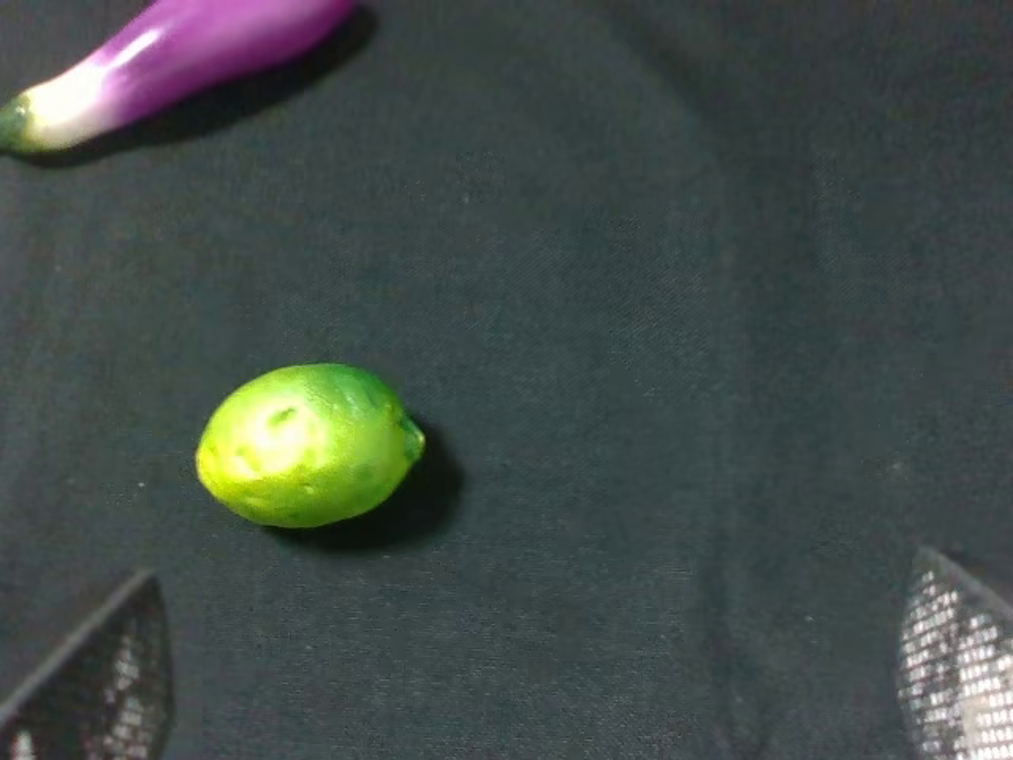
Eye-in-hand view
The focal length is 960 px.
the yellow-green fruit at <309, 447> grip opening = 2.9 inches
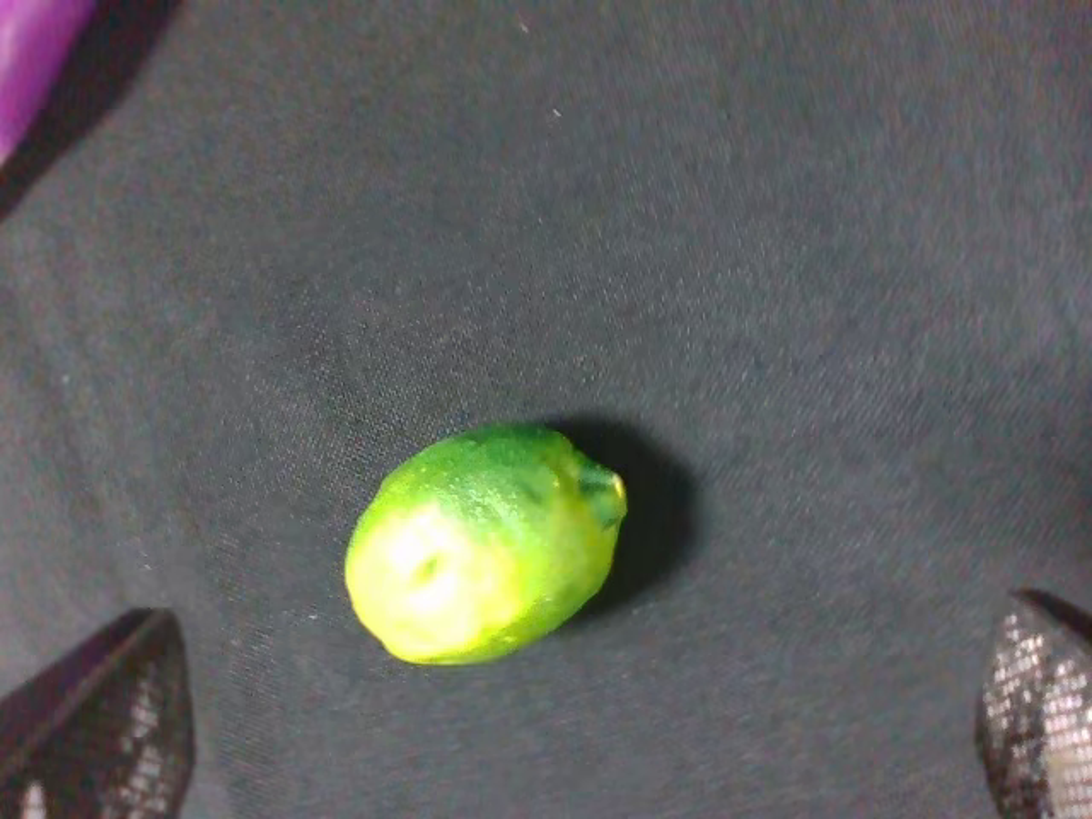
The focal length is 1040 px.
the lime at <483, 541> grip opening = 3.3 inches
